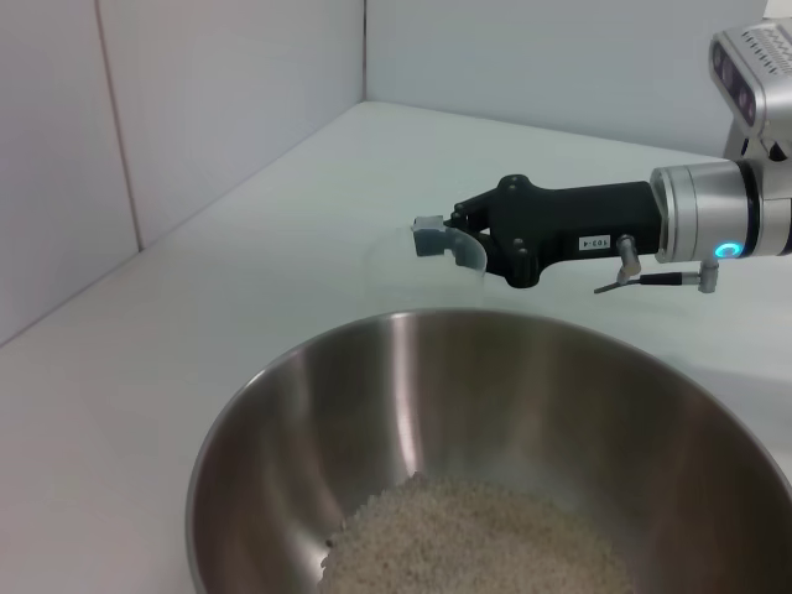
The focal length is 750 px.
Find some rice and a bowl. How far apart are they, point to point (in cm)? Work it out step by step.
Rice: at (433, 535), depth ≈ 35.8 cm
Bowl: at (551, 408), depth ≈ 36.8 cm
Difference across the image ≈ 8.2 cm
Depth difference = 36.8 − 35.8 = 1.0 cm
Distance = √(difference across the image² + depth difference²) = √(8.2² + 1.0²) = 8.3 cm
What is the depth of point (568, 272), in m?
0.569
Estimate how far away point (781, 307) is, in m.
0.534
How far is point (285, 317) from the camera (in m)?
0.514
